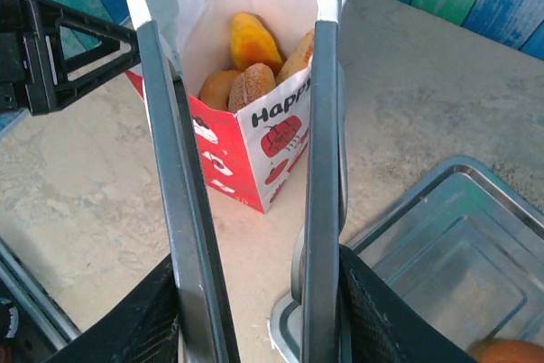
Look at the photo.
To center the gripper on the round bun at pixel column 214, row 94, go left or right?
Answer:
left
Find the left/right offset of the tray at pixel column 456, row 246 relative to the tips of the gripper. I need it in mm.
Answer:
246 right
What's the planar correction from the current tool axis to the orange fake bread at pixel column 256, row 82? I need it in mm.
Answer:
5 left; 52 down
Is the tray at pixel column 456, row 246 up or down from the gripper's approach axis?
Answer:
down
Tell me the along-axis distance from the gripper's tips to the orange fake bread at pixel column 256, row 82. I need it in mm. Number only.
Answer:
320
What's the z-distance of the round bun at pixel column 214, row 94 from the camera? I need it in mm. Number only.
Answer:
429
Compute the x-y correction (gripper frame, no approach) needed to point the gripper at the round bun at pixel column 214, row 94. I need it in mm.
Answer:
56 left; 73 down
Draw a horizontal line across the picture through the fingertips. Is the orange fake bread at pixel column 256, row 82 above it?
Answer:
yes
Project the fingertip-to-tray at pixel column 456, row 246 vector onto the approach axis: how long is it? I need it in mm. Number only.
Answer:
262
